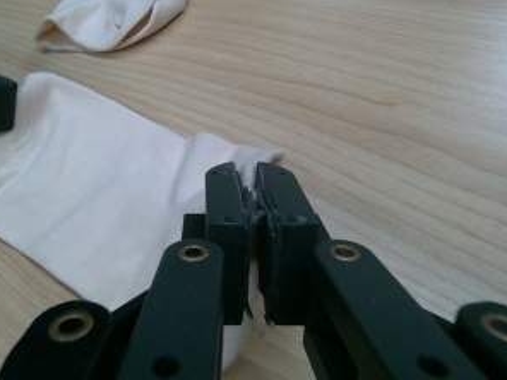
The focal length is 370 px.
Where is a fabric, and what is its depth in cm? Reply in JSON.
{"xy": [122, 2], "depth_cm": 23.0}
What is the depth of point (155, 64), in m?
0.212
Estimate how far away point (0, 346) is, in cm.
13.9
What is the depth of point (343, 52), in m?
0.186
